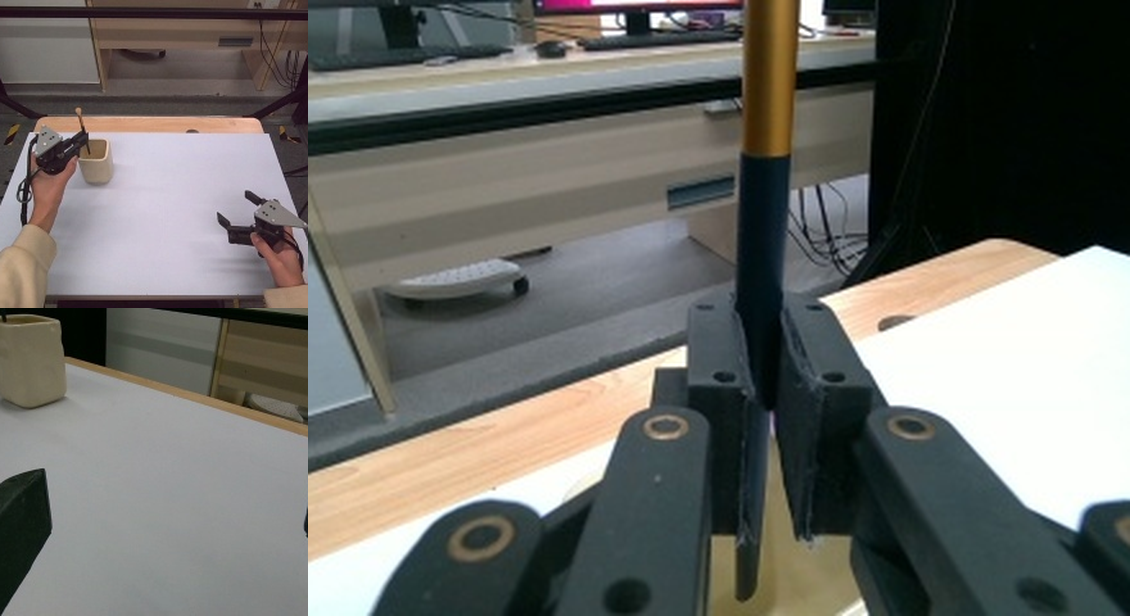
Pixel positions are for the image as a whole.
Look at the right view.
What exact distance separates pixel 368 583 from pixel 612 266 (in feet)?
5.806

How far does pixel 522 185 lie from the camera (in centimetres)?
127.5

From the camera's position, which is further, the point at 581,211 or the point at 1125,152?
the point at 581,211

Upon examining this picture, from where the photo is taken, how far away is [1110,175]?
115.8 centimetres

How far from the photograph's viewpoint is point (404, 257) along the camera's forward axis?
1.207m

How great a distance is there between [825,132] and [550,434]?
1.497 meters

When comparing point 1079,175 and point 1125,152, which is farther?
point 1079,175

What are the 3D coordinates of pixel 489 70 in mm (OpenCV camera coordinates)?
(-470, -486, 1119)

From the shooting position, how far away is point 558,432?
1.214ft

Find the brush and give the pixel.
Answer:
[764,194]

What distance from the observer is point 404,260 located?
47.61 inches

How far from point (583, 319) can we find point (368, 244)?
63.4cm

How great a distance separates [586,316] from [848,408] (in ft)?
5.408

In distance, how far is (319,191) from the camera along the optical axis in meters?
1.064

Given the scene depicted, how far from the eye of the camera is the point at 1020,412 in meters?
0.355

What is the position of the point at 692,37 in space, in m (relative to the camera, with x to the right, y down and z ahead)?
(-0.075, -0.745, 1.527)

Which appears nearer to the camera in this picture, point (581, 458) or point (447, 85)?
point (581, 458)

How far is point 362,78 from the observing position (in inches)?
41.29
